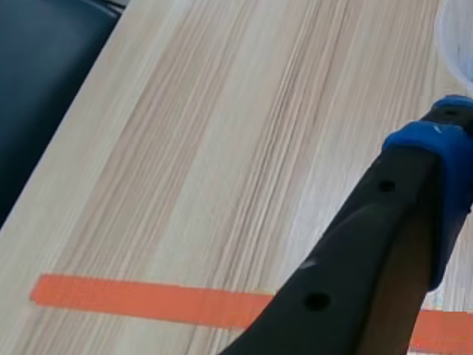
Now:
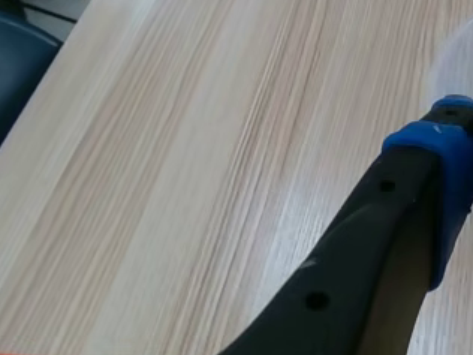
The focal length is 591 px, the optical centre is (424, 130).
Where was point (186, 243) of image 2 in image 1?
[232, 180]
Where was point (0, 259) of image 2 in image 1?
[75, 199]
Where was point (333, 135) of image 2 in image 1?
[361, 84]
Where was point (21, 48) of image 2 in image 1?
[87, 20]
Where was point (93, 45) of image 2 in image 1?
[148, 15]
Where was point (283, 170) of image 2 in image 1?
[317, 115]
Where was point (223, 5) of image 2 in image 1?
out of view
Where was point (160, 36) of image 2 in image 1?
[207, 4]
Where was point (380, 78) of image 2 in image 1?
[404, 33]
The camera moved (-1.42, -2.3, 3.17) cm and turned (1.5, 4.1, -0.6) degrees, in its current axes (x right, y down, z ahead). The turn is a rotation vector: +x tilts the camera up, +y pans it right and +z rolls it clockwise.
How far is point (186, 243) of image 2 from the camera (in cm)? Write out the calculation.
In image 1: (232, 180)
Lens distortion: small
With the camera's turn undone = (232, 180) rotated by (-1.5, -4.1, 0.6) degrees = (183, 195)
Disparity in y = 195 - 243 = -48 px
Pixels from centre = 195 - 130 = 65 px
Depth = (focal length * move down - pixels from centre * move ahead) / disparity = (591 * (-2.3) - 65 * 3.17) / (-48) = (-1359.3 - 206.05) / (-48) = -1565.35 / (-48) = 32.6 cm
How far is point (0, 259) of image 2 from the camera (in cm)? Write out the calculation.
In image 1: (75, 199)
Lens distortion: too large to triangulate
Estimated depth: about 35.4 cm
